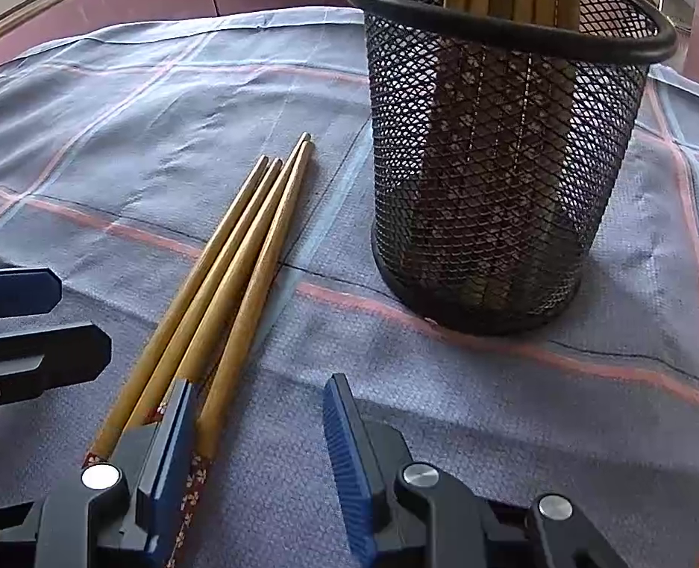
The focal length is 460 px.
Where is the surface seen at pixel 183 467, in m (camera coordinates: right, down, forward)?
(-0.034, 0.039, 0.087)

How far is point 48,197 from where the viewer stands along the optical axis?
0.199 m

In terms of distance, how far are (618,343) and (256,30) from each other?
1.025 ft

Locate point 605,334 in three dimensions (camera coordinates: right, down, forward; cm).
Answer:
(8.7, 1.6, 13.7)

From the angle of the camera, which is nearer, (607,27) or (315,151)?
(607,27)

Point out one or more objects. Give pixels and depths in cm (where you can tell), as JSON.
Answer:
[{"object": "chopsticks", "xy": [223, 271], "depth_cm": 15.9}, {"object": "mesh holder", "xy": [500, 151]}]

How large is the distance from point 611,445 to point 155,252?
175mm

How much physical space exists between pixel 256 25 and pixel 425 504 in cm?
34.7

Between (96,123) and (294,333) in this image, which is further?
(96,123)

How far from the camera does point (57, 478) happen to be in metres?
0.111

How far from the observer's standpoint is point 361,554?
73 millimetres

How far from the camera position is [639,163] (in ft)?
0.614

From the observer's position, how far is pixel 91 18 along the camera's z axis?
2.148 ft

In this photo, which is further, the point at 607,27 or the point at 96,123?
the point at 96,123

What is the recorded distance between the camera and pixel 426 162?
0.362 ft

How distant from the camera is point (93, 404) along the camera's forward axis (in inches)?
5.03

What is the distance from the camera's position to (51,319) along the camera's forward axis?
15.0cm

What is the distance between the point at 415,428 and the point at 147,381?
0.270 feet
